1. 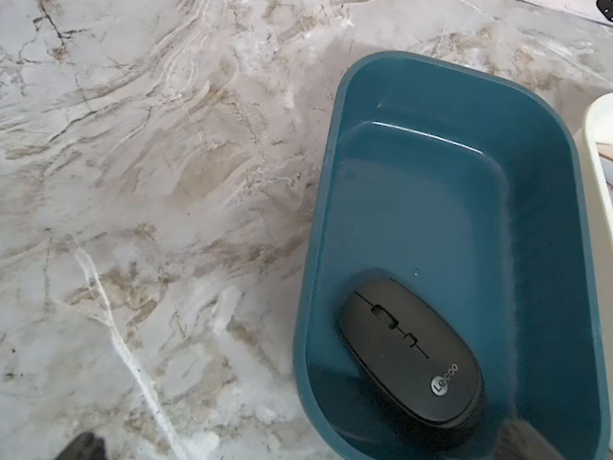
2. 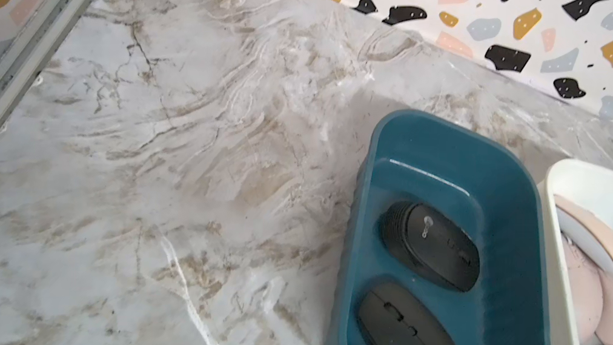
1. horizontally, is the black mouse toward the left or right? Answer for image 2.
right
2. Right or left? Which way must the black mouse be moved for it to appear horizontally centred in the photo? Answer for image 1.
left
